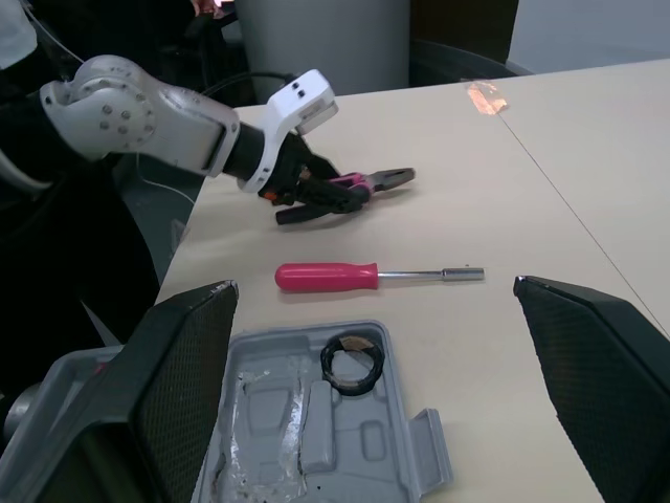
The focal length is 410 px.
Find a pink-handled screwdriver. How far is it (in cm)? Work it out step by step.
Pixel: (321, 277)
Opposite edges: (275, 277), (484, 277)
Size in pixels = 484 − 275 = 209 px
Physical size ≈ 18.0 cm
Distance from the camera = focal length × physical size ÷ size in pixels = 410 × 18.0 ÷ 209 = 35.3 cm
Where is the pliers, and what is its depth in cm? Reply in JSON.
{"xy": [361, 186], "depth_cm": 43.4}
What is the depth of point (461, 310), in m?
0.33
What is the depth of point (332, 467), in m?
0.24
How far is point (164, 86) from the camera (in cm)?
31.8
